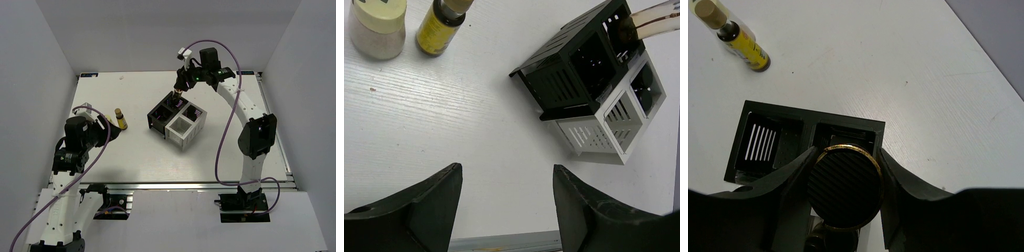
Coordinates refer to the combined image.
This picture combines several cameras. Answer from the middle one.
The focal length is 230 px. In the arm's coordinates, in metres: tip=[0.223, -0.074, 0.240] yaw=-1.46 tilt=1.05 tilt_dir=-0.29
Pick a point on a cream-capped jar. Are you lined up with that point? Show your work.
Cream-capped jar: pixel (378, 26)
Spot straight below the gripper: (426, 158)
Gap right in the picture ≈ -0.069 m
Gap up in the picture ≈ 0.137 m
Picture right, in the arm's axes = (cos(yaw), sin(yaw)) = (cos(-1.46), sin(-1.46)) = (0.111, -0.994)
Picture up, in the arm's axes = (-sin(yaw), cos(yaw)) = (0.994, 0.111)
Move = gap right · picture right + gap up · picture up = -0.069 · (0.111, -0.994) + 0.137 · (0.994, 0.111) = (0.129, 0.084) m
Target = tip + move = (0.223, -0.074) + (0.129, 0.084) = (0.352, 0.010) m
Distance to move = √(0.129² + 0.084²) = 0.154 m
Lined up (within 0.02 m)? 0.154 ≥ 0.02, so no
